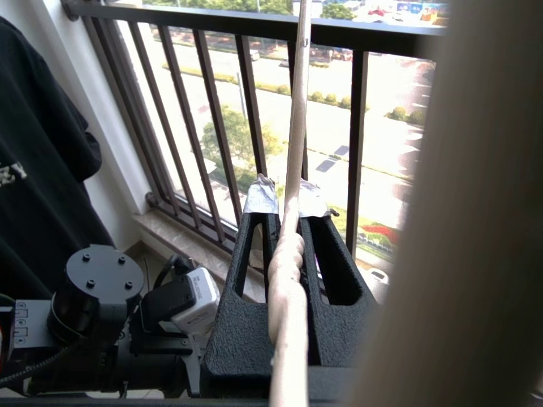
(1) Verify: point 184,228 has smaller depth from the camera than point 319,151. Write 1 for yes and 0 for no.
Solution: 0
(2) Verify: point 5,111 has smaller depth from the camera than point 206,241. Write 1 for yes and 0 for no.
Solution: 1
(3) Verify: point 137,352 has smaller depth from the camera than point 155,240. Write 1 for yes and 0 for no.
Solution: 1
